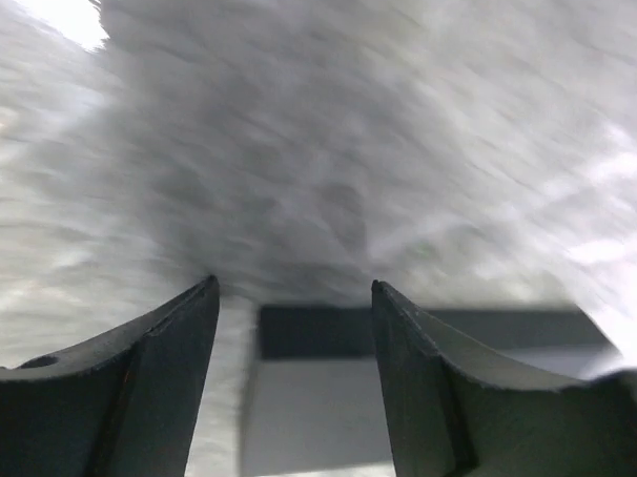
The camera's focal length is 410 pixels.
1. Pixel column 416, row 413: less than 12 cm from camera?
Yes
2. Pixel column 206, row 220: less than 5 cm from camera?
No
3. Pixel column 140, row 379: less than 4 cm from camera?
No
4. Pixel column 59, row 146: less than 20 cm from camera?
Yes
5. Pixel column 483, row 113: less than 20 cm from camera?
Yes
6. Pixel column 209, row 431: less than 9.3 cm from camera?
No
